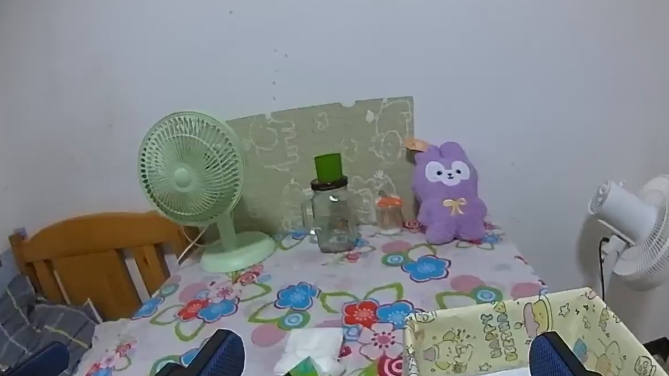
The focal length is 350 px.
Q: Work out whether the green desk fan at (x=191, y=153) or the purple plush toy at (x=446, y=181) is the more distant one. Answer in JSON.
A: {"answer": "purple plush toy"}
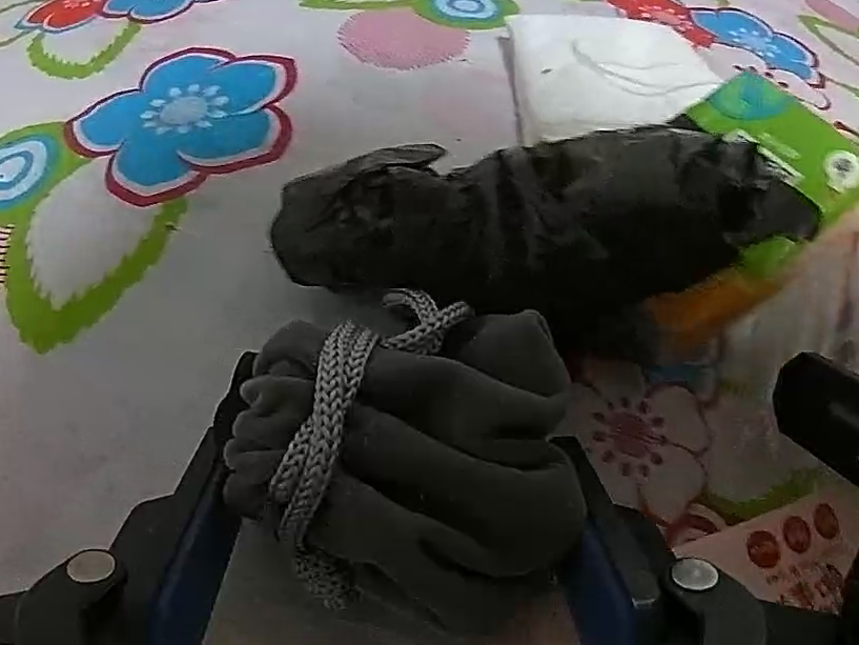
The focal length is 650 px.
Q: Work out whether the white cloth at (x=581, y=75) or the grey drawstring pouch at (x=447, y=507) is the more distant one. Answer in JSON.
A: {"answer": "white cloth"}
